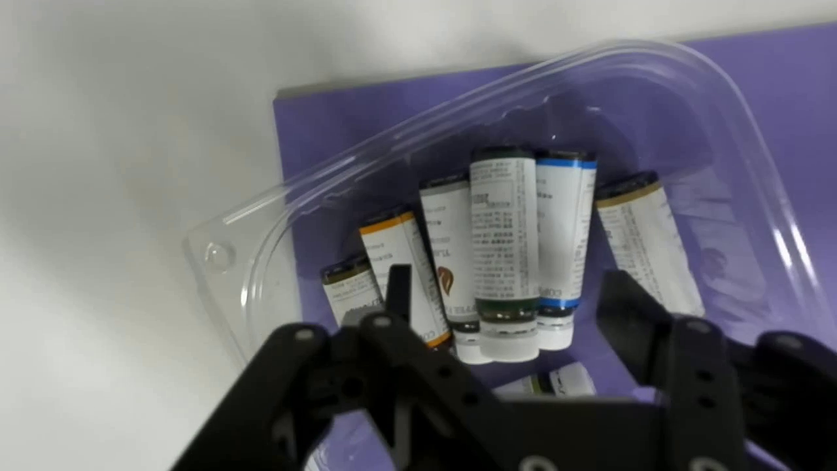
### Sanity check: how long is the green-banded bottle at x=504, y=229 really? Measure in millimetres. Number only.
85

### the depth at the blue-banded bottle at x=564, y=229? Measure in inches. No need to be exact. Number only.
7

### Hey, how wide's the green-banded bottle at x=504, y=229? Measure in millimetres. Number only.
25

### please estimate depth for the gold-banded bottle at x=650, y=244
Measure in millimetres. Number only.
175

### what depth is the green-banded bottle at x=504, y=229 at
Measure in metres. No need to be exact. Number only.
0.18

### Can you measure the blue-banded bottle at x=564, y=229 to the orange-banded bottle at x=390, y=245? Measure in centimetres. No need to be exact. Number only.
7

